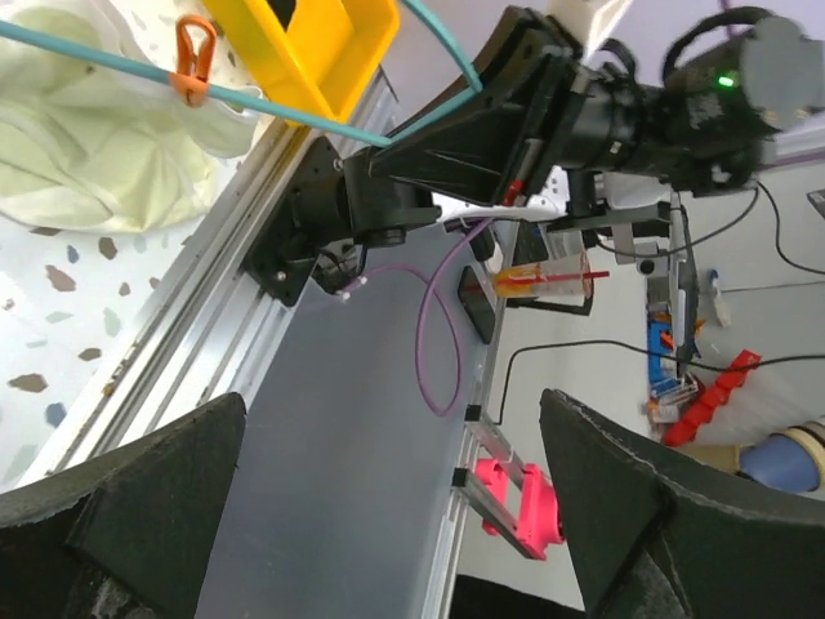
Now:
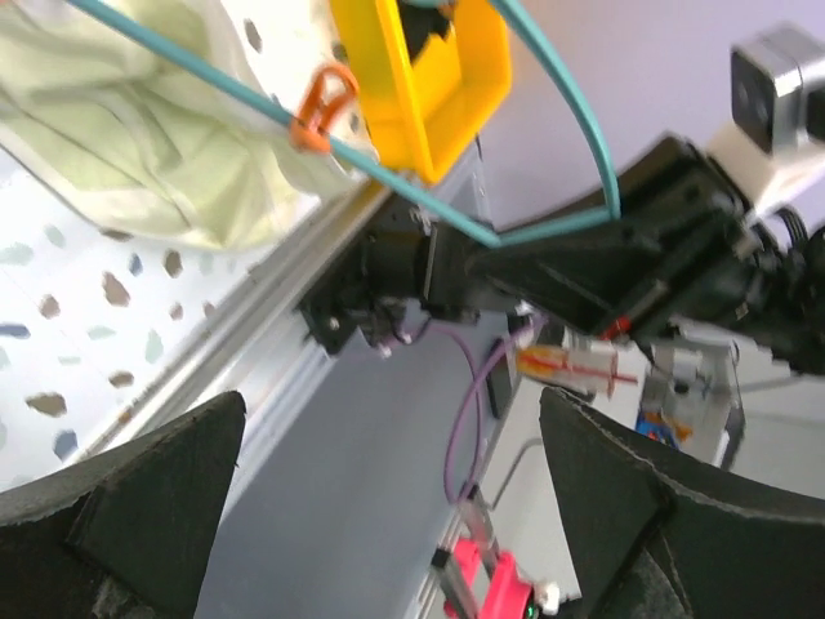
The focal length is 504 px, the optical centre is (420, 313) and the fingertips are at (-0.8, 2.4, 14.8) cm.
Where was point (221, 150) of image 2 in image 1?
[129, 142]
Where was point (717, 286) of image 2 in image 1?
[578, 127]
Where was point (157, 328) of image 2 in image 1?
[111, 306]
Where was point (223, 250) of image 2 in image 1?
[146, 232]
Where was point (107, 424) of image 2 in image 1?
[92, 398]
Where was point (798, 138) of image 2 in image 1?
out of view
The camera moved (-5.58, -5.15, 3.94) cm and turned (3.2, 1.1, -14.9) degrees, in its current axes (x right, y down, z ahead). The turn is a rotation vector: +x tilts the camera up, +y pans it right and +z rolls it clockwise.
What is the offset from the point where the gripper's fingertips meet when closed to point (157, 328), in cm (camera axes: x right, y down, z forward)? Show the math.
Match in image 1: (111, 306)
Lens distortion: small
Corrected for the turn = (111, 306) rotated by (-3.2, -1.1, 14.9) degrees = (107, 253)
Disparity in y = 253 - 328 = -75 px
Pixels from centre = 253 - 313 = -60 px
Depth = (focal length · move down - pixels from centre · move ahead) / disparity = (504 · (-5.15) - (-60) · 3.94) / (-75) = (-2595.6 - (-236.4)) / (-75) = -2359.2 / (-75) = 31.5 cm
Right of the camera ≈ -16.6 cm
Down from the camera ≈ 0.9 cm
Offset = (right, down, depth) - fingertips = (-16.6, 0.9, 31.5) - (-0.8, 2.4, 14.8) = (-15.8, -1.5, 16.7) cm
If I closed now, would that point be between the fingertips? no
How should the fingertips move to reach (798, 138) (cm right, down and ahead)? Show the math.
Match in image 1: out of view, so can't triangulate
Depth ≈ 21.5 cm
Right of the camera ≈ 16.4 cm
Down from the camera ≈ -7.6 cm
Offset = (right, down, depth) - fingertips = (16.4, -7.6, 21.5) - (-0.8, 2.4, 14.8) = (17.2, -10.0, 6.7) cm
If I closed now, would that point be between the fingertips? no
